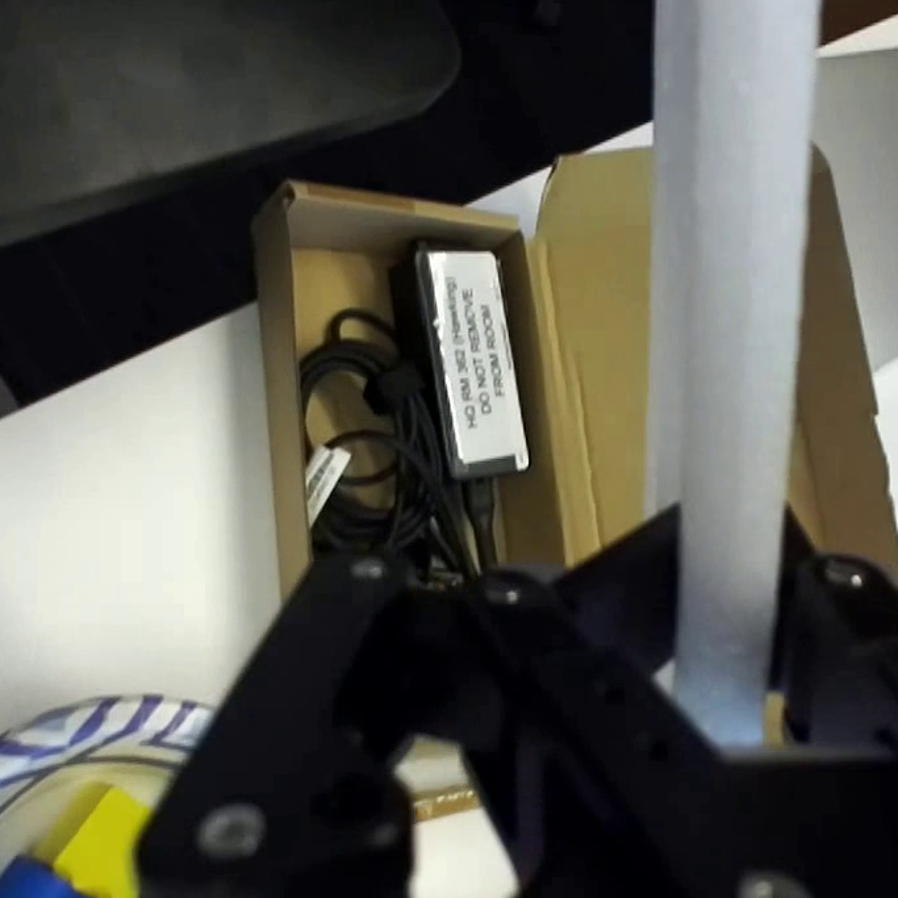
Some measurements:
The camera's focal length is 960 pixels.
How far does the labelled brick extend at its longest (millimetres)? 107 mm
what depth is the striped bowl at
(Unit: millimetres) 310 mm
